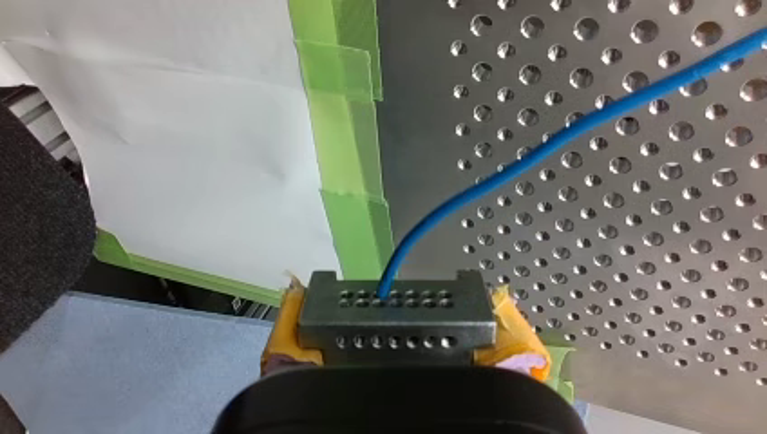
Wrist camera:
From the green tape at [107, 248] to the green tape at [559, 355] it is 41.4 centimetres.
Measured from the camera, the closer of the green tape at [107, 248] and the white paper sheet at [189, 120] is the white paper sheet.
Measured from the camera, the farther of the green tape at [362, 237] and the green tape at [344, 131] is the green tape at [362, 237].
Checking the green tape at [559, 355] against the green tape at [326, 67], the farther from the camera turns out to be the green tape at [559, 355].
